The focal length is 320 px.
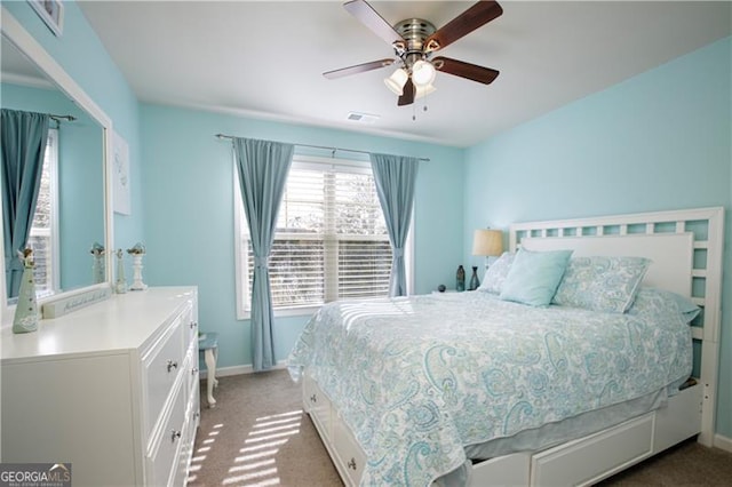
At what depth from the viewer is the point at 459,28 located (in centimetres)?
151

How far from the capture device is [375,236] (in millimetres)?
3807

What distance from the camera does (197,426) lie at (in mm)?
2195

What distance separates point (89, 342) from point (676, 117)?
3.40m

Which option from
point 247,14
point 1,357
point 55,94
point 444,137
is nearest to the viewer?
point 1,357

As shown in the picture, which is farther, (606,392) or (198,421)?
(198,421)

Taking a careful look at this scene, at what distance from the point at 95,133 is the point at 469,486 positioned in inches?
99.0

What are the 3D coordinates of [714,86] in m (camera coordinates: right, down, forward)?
(2.20, -0.99, 2.02)

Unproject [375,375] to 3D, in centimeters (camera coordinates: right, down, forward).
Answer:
(4, 57, 137)

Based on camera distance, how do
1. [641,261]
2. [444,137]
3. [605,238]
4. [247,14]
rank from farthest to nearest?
[444,137] → [605,238] → [641,261] → [247,14]

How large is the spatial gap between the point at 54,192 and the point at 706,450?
146 inches

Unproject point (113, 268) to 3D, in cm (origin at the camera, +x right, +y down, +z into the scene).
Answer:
(-157, 15, 200)

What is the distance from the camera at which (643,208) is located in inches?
93.5

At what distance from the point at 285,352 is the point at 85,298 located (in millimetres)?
2131

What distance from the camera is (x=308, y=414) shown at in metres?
2.42

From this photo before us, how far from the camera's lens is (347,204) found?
12.0ft

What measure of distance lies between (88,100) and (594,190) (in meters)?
3.53

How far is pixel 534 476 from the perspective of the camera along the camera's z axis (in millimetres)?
1416

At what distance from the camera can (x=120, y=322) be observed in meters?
1.18

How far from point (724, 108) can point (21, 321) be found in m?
3.62

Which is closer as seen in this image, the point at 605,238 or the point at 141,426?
the point at 141,426

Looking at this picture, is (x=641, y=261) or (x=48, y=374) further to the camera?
(x=641, y=261)

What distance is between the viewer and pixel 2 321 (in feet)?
3.37
